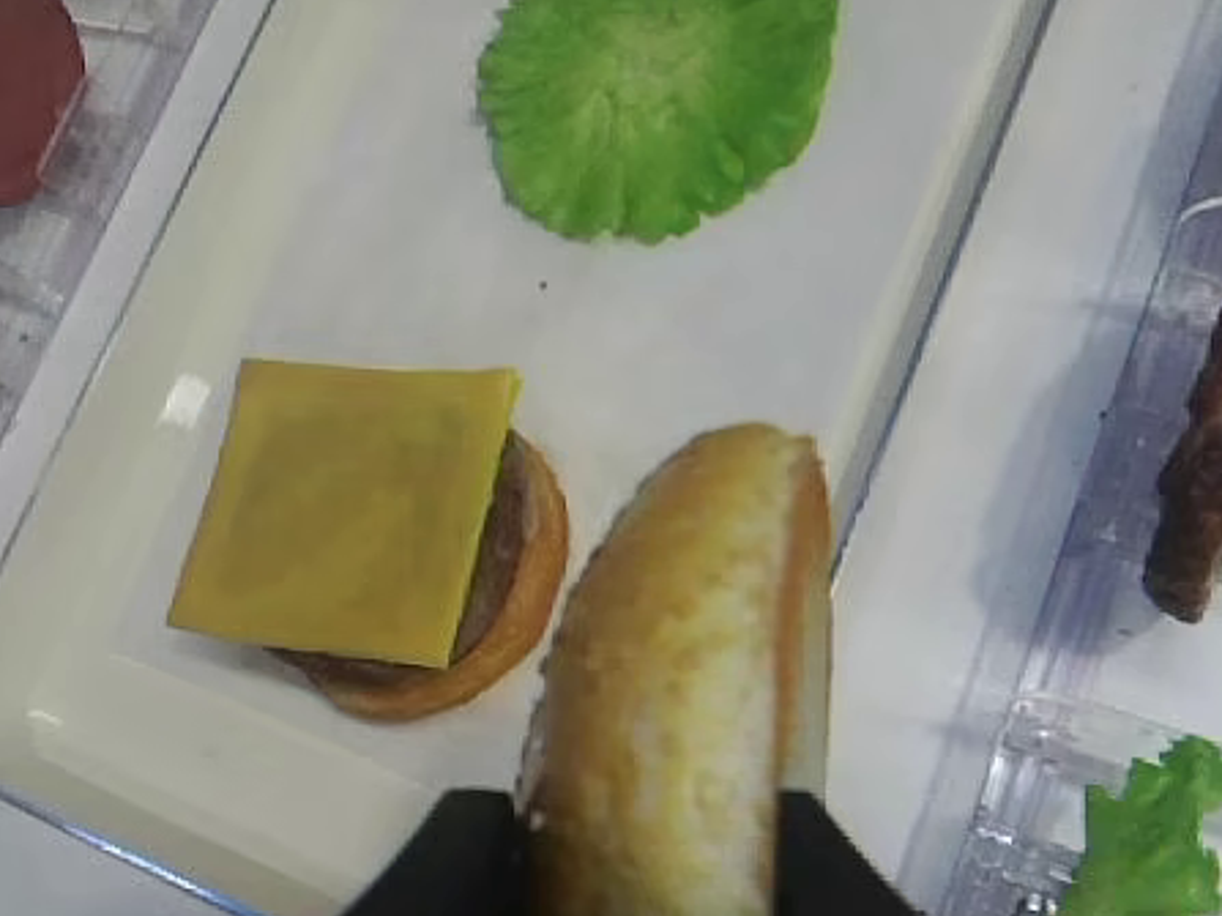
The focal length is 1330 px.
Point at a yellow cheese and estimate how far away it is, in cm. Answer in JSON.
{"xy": [340, 531], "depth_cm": 36.2}
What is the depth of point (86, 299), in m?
0.477
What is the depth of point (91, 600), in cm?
43.5
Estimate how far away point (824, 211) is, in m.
0.393
